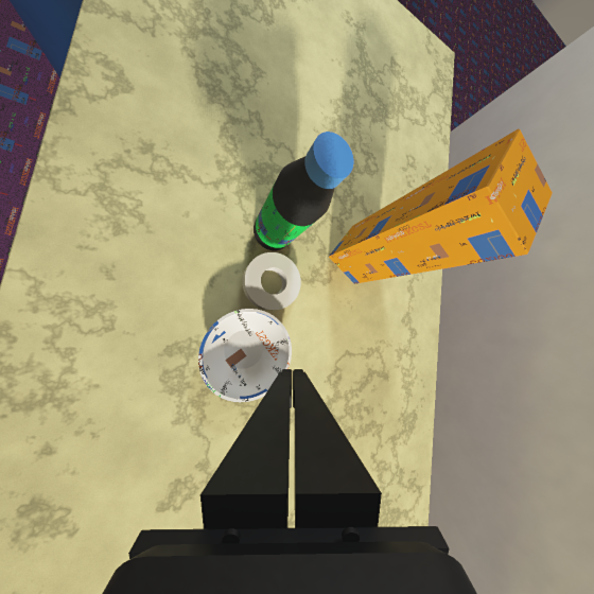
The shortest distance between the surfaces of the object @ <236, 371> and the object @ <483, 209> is 120 millimeters.
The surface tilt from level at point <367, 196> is 0 deg.
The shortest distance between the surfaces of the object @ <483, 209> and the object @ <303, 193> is 60 millimeters.
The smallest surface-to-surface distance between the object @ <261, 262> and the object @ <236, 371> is 8 millimeters.
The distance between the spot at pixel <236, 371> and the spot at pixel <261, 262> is 127 millimeters.
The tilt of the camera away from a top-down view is 23 deg.
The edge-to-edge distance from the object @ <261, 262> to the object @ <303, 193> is 7 millimeters.
